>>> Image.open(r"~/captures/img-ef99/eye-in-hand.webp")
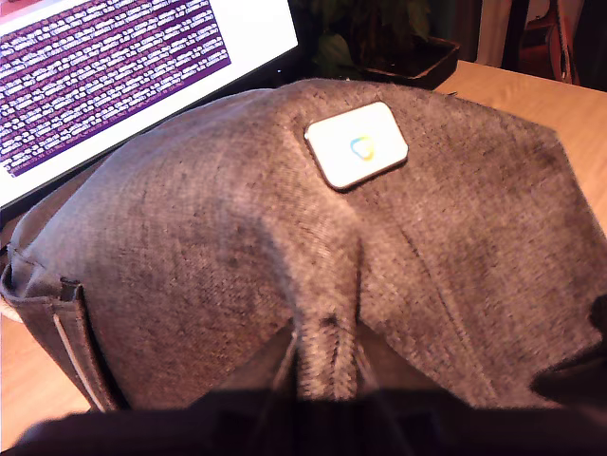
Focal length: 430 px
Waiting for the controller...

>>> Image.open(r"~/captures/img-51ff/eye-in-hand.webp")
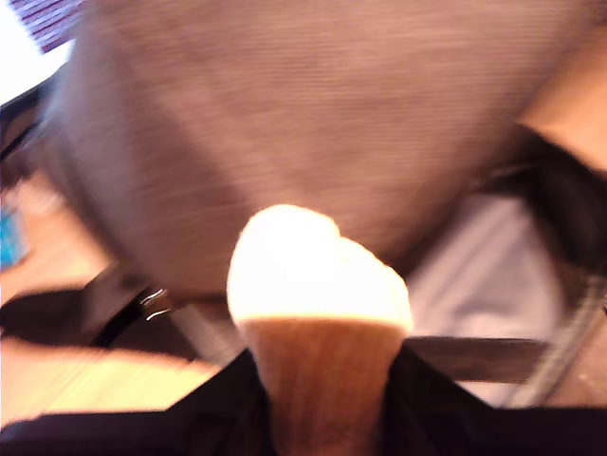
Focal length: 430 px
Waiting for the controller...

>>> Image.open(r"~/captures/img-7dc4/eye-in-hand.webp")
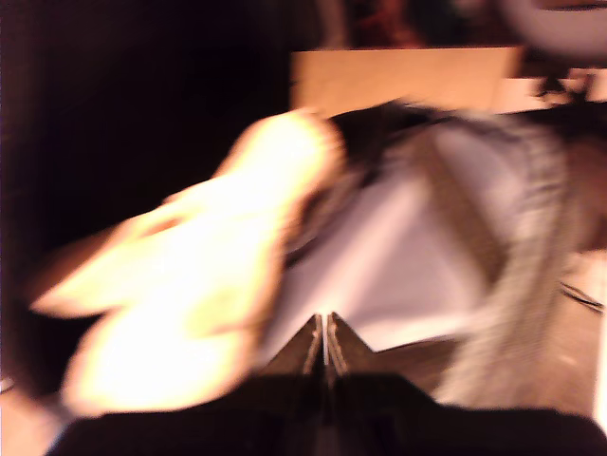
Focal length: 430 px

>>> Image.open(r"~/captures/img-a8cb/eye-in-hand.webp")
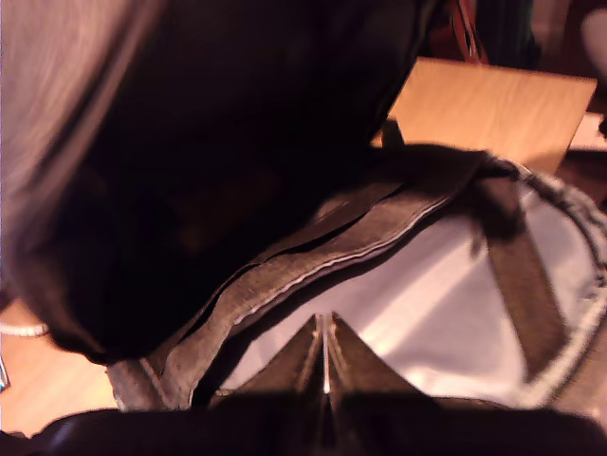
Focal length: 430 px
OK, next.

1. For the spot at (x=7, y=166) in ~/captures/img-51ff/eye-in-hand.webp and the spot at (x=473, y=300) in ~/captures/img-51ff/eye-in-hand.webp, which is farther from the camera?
the spot at (x=7, y=166) in ~/captures/img-51ff/eye-in-hand.webp
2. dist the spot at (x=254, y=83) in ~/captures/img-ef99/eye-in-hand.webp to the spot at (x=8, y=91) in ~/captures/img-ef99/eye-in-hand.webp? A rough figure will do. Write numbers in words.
twenty-eight centimetres
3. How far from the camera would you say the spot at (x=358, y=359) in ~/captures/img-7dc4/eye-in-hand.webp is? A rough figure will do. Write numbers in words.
ten centimetres
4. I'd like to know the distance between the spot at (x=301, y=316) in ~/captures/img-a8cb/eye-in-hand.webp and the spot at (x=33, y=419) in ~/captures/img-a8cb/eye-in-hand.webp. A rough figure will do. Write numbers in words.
thirty-nine centimetres
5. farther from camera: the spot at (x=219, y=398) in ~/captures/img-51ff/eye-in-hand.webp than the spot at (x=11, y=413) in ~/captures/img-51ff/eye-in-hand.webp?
no
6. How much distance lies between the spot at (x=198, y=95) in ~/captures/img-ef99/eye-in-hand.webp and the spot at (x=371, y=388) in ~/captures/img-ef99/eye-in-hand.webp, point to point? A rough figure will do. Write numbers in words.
fifty centimetres
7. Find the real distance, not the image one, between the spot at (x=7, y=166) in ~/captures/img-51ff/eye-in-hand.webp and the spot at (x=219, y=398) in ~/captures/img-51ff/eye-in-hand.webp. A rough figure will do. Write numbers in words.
sixty-one centimetres
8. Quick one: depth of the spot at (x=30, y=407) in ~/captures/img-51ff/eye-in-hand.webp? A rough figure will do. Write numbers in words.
thirty-nine centimetres
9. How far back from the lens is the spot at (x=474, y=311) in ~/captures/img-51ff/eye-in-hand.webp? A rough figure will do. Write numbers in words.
twenty-six centimetres
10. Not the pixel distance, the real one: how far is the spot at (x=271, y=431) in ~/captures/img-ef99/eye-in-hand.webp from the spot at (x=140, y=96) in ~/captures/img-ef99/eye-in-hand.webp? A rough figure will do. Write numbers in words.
forty-eight centimetres
